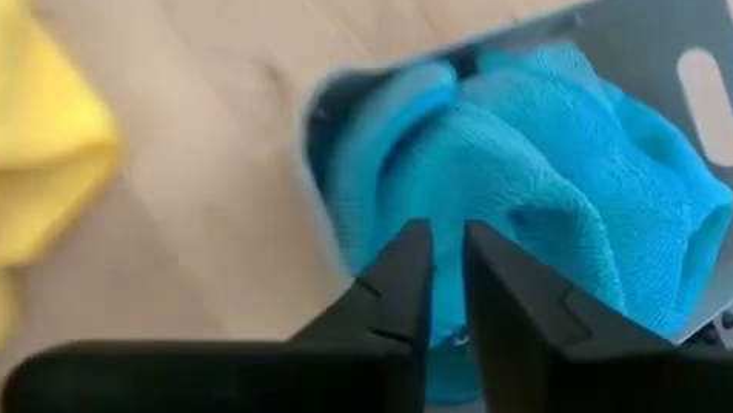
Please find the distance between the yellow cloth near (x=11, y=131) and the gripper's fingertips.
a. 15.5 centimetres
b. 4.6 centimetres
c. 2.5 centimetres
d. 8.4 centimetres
a

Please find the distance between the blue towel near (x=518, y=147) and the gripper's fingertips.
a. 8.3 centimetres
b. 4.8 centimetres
b

